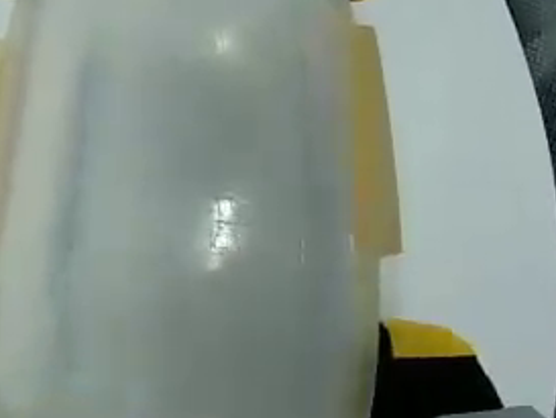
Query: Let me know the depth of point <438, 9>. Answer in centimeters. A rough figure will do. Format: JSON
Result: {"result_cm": 20}
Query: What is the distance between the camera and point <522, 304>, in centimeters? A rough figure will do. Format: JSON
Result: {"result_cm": 18}
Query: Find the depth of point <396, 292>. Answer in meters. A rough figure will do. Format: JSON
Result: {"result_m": 0.17}
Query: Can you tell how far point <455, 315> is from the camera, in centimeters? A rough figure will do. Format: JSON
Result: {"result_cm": 17}
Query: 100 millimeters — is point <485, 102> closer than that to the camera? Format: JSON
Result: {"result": false}
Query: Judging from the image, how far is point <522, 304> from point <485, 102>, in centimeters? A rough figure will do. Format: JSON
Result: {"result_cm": 10}
